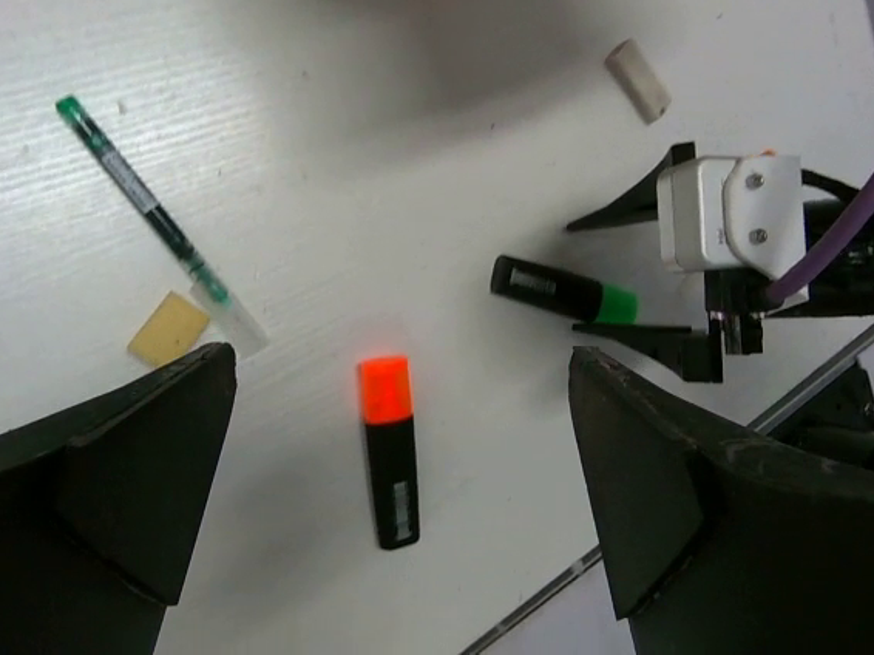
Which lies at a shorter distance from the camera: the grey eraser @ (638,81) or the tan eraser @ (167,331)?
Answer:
Of the tan eraser @ (167,331) and the grey eraser @ (638,81), the one nearer the lens is the tan eraser.
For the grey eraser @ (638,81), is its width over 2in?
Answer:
Nope
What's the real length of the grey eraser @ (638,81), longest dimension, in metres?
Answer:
Measured end to end, the grey eraser @ (638,81) is approximately 0.056m.
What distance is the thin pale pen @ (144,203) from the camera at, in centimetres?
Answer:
In camera coordinates, the thin pale pen @ (144,203) has a depth of 27.7cm.
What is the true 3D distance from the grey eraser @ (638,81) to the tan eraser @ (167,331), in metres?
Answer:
Between the grey eraser @ (638,81) and the tan eraser @ (167,331), the distance is 0.330m.
